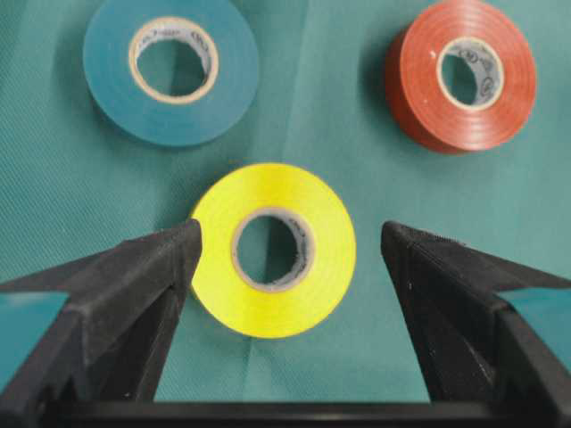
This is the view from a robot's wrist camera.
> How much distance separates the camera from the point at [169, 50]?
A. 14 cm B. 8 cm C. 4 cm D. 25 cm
D.
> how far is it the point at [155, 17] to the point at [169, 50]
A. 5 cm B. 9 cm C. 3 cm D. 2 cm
D.
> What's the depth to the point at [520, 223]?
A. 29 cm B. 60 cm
A.
